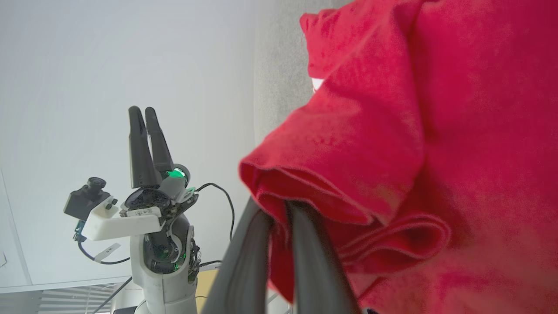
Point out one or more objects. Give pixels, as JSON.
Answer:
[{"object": "red cloth", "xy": [436, 109]}]

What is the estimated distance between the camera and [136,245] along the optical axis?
23.0 cm

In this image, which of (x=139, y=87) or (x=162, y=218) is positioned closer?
(x=162, y=218)

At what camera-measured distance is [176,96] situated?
67.8 cm

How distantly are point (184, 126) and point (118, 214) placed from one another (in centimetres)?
52.6

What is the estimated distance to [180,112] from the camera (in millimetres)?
690

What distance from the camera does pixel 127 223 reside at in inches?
8.27

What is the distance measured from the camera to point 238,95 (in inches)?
27.37

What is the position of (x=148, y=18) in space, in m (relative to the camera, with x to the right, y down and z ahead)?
(-0.379, -0.400, 0.606)

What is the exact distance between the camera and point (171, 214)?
0.760 feet

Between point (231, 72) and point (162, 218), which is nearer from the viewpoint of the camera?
point (162, 218)

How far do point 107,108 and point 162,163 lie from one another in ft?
1.884

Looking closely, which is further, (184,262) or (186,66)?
(186,66)

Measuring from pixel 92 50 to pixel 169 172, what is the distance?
24.69 inches

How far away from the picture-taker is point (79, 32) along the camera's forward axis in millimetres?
575

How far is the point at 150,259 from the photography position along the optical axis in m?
0.233

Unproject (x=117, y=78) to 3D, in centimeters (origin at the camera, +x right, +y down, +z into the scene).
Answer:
(-48.5, -23.2, 63.0)

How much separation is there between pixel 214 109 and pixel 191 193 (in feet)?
1.605
